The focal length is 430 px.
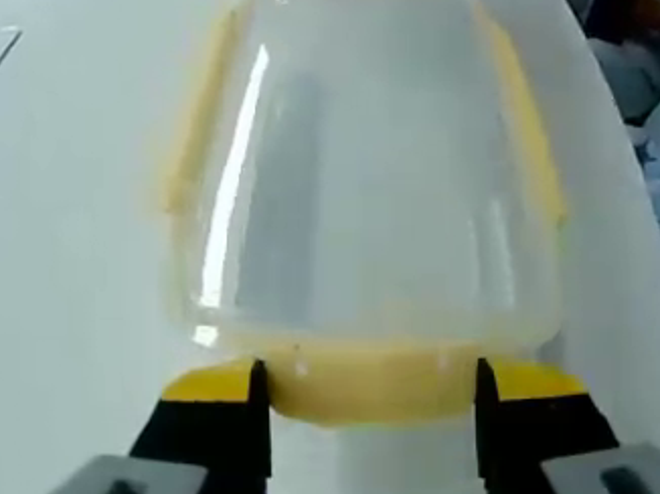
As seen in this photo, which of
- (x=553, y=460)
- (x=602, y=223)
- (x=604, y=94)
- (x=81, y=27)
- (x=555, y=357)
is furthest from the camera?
(x=81, y=27)

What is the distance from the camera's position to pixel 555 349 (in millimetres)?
195

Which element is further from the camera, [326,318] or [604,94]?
[604,94]

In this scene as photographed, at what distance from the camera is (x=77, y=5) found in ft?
1.089

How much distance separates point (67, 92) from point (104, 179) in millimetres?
106

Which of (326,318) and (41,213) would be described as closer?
(326,318)

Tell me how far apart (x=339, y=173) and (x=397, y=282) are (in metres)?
0.069

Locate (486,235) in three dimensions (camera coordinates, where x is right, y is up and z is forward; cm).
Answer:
(8.2, 0.4, 21.6)

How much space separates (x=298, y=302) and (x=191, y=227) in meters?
0.073

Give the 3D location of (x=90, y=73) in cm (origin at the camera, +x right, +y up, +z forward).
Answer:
(-19.8, 12.7, 28.4)

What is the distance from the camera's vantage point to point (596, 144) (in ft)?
0.814

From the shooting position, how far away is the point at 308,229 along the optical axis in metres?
0.222

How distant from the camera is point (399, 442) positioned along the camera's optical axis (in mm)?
182

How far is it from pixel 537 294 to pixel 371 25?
0.204m

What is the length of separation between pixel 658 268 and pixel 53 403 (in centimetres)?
35.8

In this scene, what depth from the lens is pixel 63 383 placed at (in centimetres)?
19.1

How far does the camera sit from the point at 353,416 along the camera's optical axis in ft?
0.372

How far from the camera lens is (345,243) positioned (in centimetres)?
22.0

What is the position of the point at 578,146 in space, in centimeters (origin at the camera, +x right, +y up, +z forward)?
(16.7, 6.2, 24.7)

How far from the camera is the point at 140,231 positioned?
0.749 ft

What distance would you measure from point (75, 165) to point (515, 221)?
0.906 ft

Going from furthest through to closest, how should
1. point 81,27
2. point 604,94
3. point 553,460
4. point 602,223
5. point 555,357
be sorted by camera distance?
point 81,27 → point 604,94 → point 602,223 → point 555,357 → point 553,460
